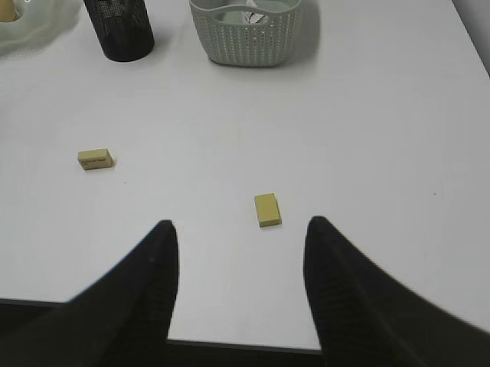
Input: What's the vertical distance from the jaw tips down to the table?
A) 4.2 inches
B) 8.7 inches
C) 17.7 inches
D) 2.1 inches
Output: B)
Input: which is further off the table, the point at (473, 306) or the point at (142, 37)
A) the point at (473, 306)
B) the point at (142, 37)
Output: B)
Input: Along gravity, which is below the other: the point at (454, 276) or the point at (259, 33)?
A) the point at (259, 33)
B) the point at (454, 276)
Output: B)
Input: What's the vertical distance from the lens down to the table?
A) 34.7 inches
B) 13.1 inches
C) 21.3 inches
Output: B)
